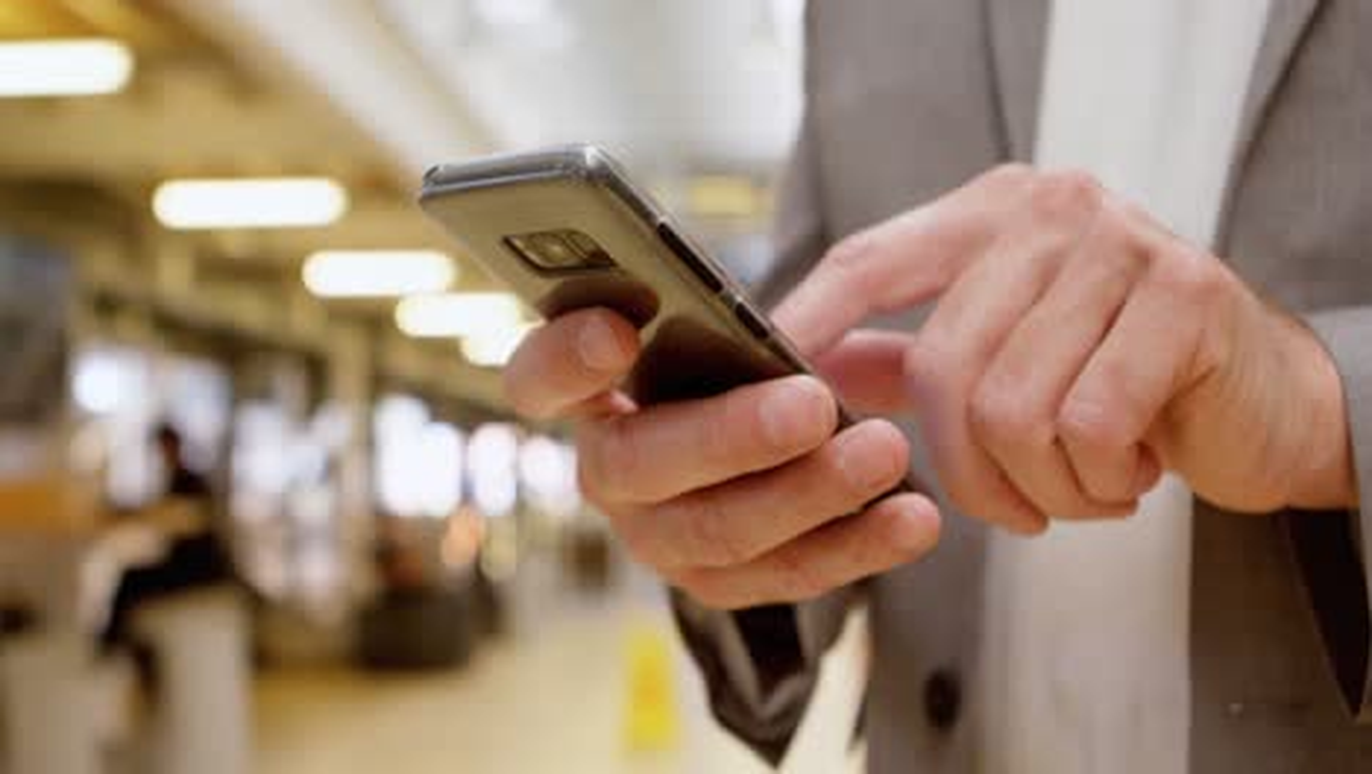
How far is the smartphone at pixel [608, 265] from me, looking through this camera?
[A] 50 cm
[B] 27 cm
[A] 50 cm
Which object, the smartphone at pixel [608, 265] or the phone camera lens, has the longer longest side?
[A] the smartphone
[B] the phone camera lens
[A] the smartphone
